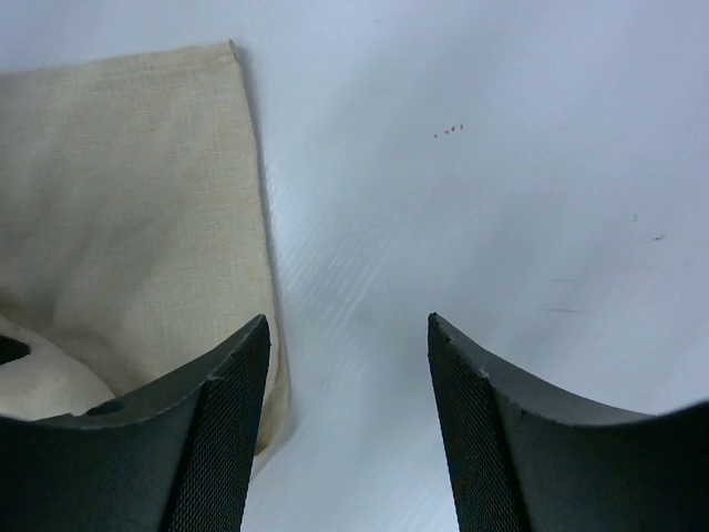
Point column 398, row 44 is how far from the camera (centimetres)? Round it.
roughly 20 cm

Is the gap between the camera and point column 366, row 151 smaller than 10 cm?
no

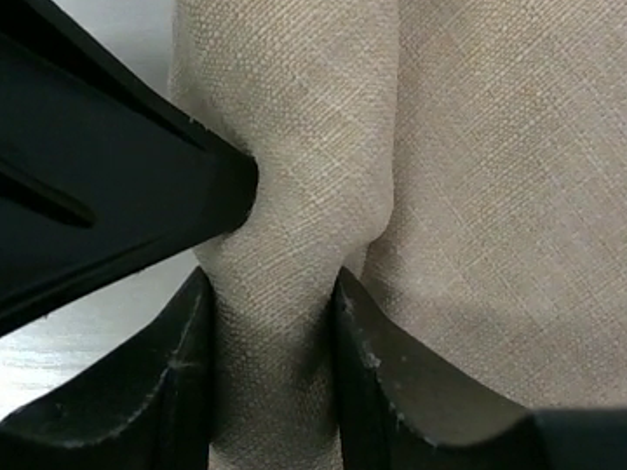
Point column 338, row 26 is how far from the camera (centimetres)? Round it.
roughly 12 cm

Is the gap between the camera and point column 411, row 181 smaller than 7.4 cm?
no

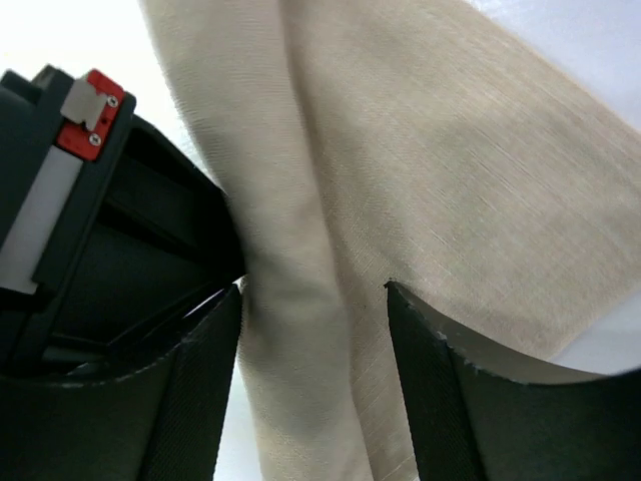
Point column 549, row 186 is how far from the camera (centimetres)? Round it.
roughly 12 cm

Is the gap between the camera and point column 240, row 51 smaller than 22 cm?
yes

